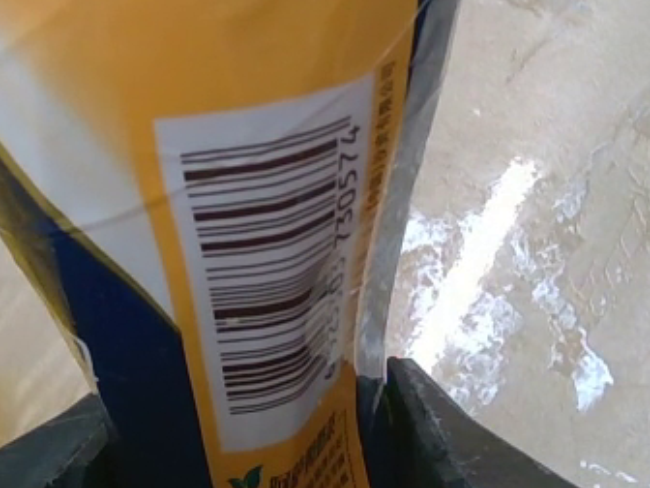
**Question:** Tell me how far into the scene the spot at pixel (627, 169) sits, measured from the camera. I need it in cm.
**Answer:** 35

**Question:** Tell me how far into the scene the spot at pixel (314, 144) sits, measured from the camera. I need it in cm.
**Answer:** 6

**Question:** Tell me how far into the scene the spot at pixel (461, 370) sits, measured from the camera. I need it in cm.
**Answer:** 33

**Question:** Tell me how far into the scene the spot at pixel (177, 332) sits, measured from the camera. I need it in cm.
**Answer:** 7

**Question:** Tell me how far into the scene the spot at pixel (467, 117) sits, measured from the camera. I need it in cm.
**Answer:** 38

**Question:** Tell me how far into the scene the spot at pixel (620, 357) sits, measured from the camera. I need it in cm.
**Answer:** 32

